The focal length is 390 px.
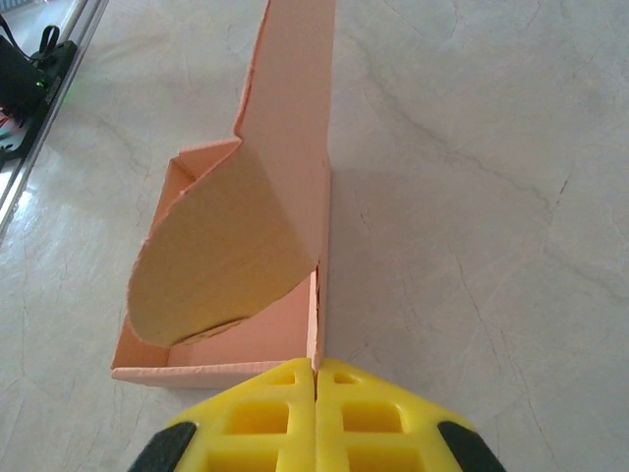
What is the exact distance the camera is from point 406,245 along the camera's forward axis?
229 mm

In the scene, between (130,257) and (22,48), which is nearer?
(130,257)

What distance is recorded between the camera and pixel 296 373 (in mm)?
83

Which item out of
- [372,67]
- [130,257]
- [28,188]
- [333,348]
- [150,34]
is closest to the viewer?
[333,348]

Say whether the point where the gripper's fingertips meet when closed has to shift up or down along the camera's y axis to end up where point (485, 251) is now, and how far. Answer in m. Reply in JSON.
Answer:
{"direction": "up", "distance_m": 0.027}

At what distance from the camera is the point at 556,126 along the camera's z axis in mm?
238

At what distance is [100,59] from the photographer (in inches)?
18.71

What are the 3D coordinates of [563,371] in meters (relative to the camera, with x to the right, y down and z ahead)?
(0.116, 0.061, 0.175)

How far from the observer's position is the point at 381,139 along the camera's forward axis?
27.5 cm

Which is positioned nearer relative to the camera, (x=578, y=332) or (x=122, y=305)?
(x=578, y=332)

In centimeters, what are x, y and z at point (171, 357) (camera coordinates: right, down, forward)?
(-8.4, 7.3, 23.3)

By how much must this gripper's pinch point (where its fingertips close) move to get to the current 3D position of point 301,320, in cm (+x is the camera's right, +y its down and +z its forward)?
(-0.6, 1.2, 12.9)

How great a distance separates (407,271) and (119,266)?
0.21m

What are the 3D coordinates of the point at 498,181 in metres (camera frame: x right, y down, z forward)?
(0.114, -0.034, 0.231)

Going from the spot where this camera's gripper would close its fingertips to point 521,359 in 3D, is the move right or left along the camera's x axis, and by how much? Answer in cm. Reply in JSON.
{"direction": "right", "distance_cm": 9.9}

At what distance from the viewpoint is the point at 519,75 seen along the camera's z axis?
0.27 metres

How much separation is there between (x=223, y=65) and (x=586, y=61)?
30.5 cm

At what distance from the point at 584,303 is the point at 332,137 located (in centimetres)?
19.0

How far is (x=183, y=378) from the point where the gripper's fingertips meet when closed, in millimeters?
123

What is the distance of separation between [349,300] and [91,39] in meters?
0.52

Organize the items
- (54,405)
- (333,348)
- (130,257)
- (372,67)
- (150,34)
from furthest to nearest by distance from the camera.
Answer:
(150,34) > (372,67) > (130,257) > (54,405) > (333,348)

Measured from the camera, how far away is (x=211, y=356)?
22.8cm

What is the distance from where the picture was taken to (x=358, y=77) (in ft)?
1.03

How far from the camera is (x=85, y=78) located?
46.2cm

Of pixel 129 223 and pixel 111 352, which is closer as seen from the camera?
pixel 111 352

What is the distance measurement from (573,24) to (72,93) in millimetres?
502

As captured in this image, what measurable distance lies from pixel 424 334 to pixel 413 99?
175 millimetres
